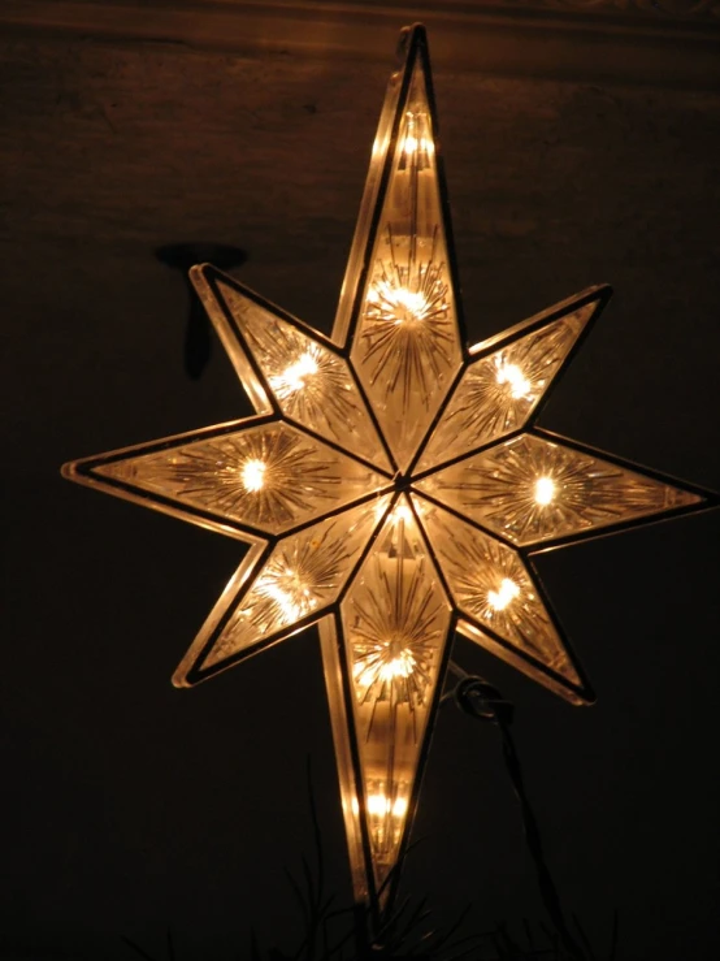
Teleop here, how wide is the eight-pointed star at [391, 484] so I can set the jaws?
[A] 0.123 meters [B] 0.199 meters
[B]
Is the breadth of the metal frame at [395, 480] smaller than 0.098 meters?
[A] Yes [B] No
[B]
Measure longest side of the vertical star spike at [406, 269].
[A] 0.711 meters [B] 0.236 meters [C] 0.410 meters [D] 0.136 meters
[D]
